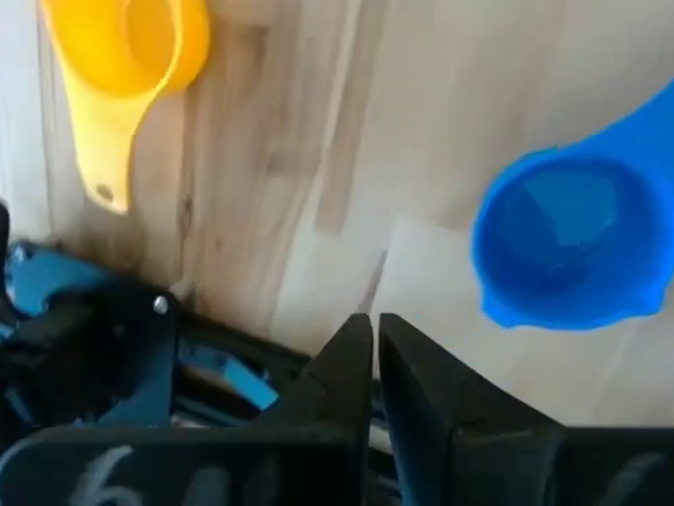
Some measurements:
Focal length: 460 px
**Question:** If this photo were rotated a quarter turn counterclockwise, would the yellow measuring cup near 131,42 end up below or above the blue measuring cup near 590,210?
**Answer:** below

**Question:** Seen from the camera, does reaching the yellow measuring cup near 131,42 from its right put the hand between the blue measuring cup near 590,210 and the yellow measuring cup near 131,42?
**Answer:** yes

